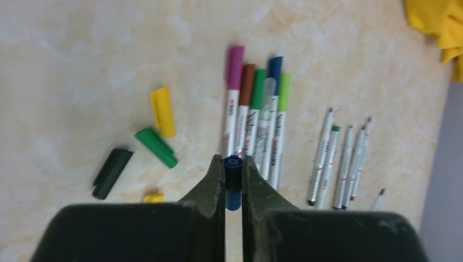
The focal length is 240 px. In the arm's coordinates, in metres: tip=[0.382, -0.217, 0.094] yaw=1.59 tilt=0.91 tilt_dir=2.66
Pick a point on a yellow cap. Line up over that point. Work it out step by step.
Yellow cap: at (159, 95)
Where the gripper would land: (189, 143)
Offset right in the image ≈ -0.029 m
Offset up in the image ≈ 0.043 m
Image right, in the arm's axes = (cos(yaw), sin(yaw)) = (cos(1.59), sin(1.59)) = (-0.019, 1.000)
Image up, in the arm's axes = (-sin(yaw), cos(yaw)) = (-1.000, -0.019)
Move = offset right × image right + offset up × image up = -0.029 × (-0.019, 1.000) + 0.043 × (-1.000, -0.019) = (-0.042, -0.030) m
Target = tip + move = (0.382, -0.217) + (-0.042, -0.030) = (0.340, -0.247) m
Length of the move = √((-0.042)² + (-0.030)²) = 0.052 m
Lined up to begin with (within 0.02 m)? 0.052 ≥ 0.02, so no
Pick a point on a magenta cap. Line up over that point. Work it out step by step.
Magenta cap: at (237, 50)
Where the gripper would land: (189, 143)
Offset right in the image ≈ 0.043 m
Offset up in the image ≈ 0.086 m
Image right, in the arm's axes = (cos(yaw), sin(yaw)) = (cos(1.59), sin(1.59)) = (-0.019, 1.000)
Image up, in the arm's axes = (-sin(yaw), cos(yaw)) = (-1.000, -0.019)
Move = offset right × image right + offset up × image up = 0.043 × (-0.019, 1.000) + 0.086 × (-1.000, -0.019) = (-0.087, 0.041) m
Target = tip + move = (0.382, -0.217) + (-0.087, 0.041) = (0.295, -0.176) m
Length of the move = √((-0.087)² + 0.041²) = 0.096 m
Lined up to begin with (within 0.02 m)? 0.096 ≥ 0.02, so no
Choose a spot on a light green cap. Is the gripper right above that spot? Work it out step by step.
Light green cap: at (285, 79)
Where the gripper would land: (189, 143)
Offset right in the image ≈ 0.105 m
Offset up in the image ≈ 0.064 m
Image right, in the arm's axes = (cos(yaw), sin(yaw)) = (cos(1.59), sin(1.59)) = (-0.019, 1.000)
Image up, in the arm's axes = (-sin(yaw), cos(yaw)) = (-1.000, -0.019)
Move = offset right × image right + offset up × image up = 0.105 × (-0.019, 1.000) + 0.064 × (-1.000, -0.019) = (-0.066, 0.104) m
Target = tip + move = (0.382, -0.217) + (-0.066, 0.104) = (0.316, -0.113) m
Length of the move = √((-0.066)² + 0.104²) = 0.123 m
Lined up (within 0.02 m)? 0.123 ≥ 0.02, so no
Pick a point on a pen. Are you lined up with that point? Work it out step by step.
Pen: at (322, 151)
Where the gripper would land: (189, 143)
Offset right in the image ≈ 0.185 m
Offset up in the image ≈ -0.025 m
Image right, in the arm's axes = (cos(yaw), sin(yaw)) = (cos(1.59), sin(1.59)) = (-0.019, 1.000)
Image up, in the arm's axes = (-sin(yaw), cos(yaw)) = (-1.000, -0.019)
Move = offset right × image right + offset up × image up = 0.185 × (-0.019, 1.000) + (-0.025) × (-1.000, -0.019) = (0.021, 0.185) m
Target = tip + move = (0.382, -0.217) + (0.021, 0.185) = (0.403, -0.032) m
Length of the move = √(0.021² + 0.185²) = 0.186 m
Lined up (within 0.02 m)? 0.186 ≥ 0.02, so no
